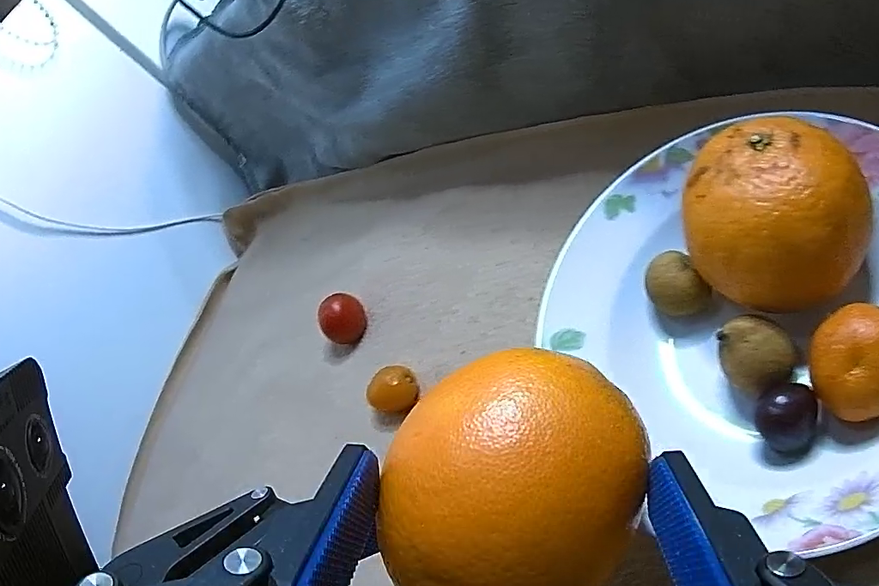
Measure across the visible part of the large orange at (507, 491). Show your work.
Real size ≈ 5.8 cm
Endpoints: (381, 483), (641, 500)
Size in pixels = √((641 - 381)² + (500 - 483)²) = 261 px
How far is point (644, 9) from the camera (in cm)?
19.7
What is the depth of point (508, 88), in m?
0.264
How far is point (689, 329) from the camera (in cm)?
20.1
